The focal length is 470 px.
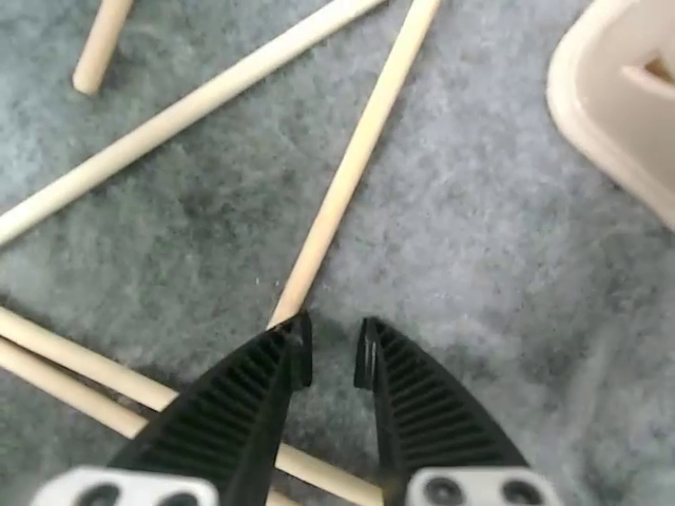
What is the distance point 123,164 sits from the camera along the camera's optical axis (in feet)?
0.391

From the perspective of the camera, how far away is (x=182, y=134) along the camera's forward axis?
0.120 metres

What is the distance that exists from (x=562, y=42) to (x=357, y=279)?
0.251 feet

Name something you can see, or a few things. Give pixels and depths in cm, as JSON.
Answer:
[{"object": "crossing chopstick", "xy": [191, 105], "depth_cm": 11.8}, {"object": "basket", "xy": [606, 105], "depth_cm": 10.5}, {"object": "grey carpet", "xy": [496, 242], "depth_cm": 12.0}]

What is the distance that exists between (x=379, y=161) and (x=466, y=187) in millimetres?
23

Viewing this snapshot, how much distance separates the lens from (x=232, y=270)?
122mm

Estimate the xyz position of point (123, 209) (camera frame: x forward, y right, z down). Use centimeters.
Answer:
(12.1, -5.7, -1.1)

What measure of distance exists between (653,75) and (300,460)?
0.380 ft

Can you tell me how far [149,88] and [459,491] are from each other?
113 millimetres

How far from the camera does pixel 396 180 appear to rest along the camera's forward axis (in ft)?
0.391

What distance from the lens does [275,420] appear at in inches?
3.91

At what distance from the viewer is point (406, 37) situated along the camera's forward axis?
11.7cm

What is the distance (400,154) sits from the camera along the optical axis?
0.390ft

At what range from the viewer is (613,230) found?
119mm

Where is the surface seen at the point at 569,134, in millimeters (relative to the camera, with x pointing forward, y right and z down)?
(116, 54, -29)
